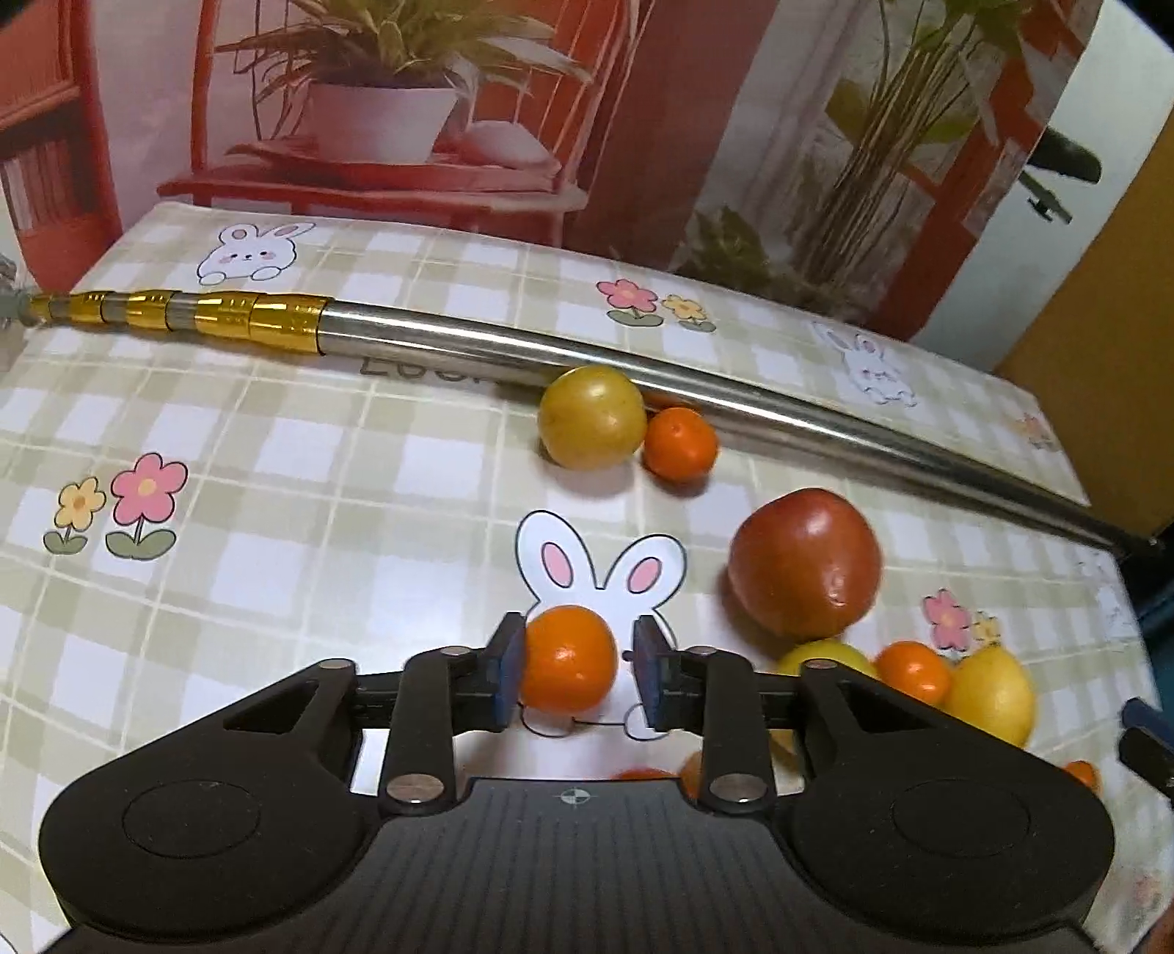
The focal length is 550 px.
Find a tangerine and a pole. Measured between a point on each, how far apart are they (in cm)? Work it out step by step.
Tangerine: at (569, 659), depth ≈ 17.0 cm
Pole: at (660, 366), depth ≈ 26.5 cm
Offset across the image ≈ 12.4 cm
Depth offset = 26.5 - 17.0 = 9.5 cm
Straight-line distance = sqrt(offset across the image^2 + depth offset^2) = sqrt(12.4^2 + 9.5^2) = 15.6 cm
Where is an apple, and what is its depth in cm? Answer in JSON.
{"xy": [803, 562], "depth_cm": 19.0}
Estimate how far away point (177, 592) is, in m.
0.173
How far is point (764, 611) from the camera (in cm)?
20.1
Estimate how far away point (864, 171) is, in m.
0.463
